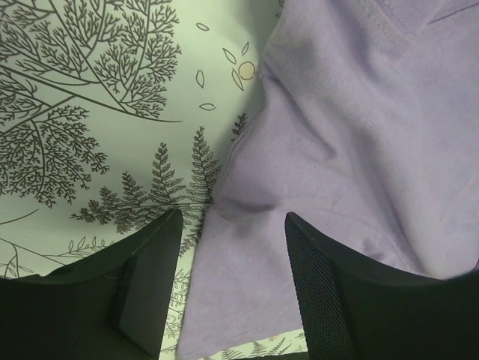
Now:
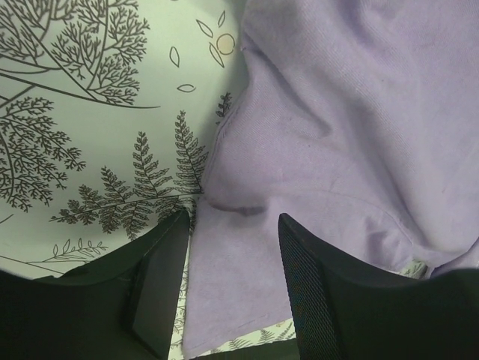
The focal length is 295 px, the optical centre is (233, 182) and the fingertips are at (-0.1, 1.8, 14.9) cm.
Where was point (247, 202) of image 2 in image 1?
[253, 214]
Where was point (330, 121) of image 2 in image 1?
[336, 146]
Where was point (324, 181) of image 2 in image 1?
[326, 200]
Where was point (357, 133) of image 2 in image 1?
[360, 158]
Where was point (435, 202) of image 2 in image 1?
[432, 229]
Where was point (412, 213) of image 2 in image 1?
[408, 238]
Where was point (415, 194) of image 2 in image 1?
[413, 220]
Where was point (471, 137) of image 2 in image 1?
[469, 169]
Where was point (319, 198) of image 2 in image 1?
[320, 216]
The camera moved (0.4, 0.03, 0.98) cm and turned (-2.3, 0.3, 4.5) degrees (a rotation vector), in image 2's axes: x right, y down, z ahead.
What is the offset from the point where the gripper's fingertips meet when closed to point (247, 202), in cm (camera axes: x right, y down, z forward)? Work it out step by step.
Match in image 1: (253, 214)
Lens distortion: small
Without the rotation = (253, 214) rotated by (2.3, -0.3, -4.5) degrees = (253, 200)
Disparity in x = 253 − 247 = 6 px, too small to triangulate
Estimated depth ≈ 15.7 cm
Right of the camera = (x − centre x) × depth / focal length = (247 − 233) × 15.7 / 295 = 0.7 cm
Down from the camera = (y − centre y) × depth / focal length = (202 − 182) × 15.7 / 295 = 1.1 cm
Offset = (right, down, depth) − fingertips = (0.7, 1.1, 15.7) − (-0.1, 1.8, 14.9) = (0.8, -0.7, 0.8) cm
Would closing now pinch that exact spot? maybe
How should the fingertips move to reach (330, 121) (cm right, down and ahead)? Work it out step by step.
Match in image 1: (336, 146)
Lens distortion: small
Without the rotation = (336, 146) rotated by (2.3, -0.3, -4.5) degrees = (331, 126)
Disparity in y = 126 − 121 = 5 px, too small to triangulate
Estimated depth ≈ 13.7 cm
Right of the camera = (x − centre x) × depth / focal length = (330 − 233) × 13.7 / 295 = 4.5 cm
Down from the camera = (y − centre y) × depth / focal length = (121 − 182) × 13.7 / 295 = -2.8 cm
Offset = (right, down, depth) − fingertips = (4.5, -2.8, 13.7) − (-0.1, 1.8, 14.9) = (4.6, -4.6, -1.2) cm
Would closing now pinch that exact spot? no
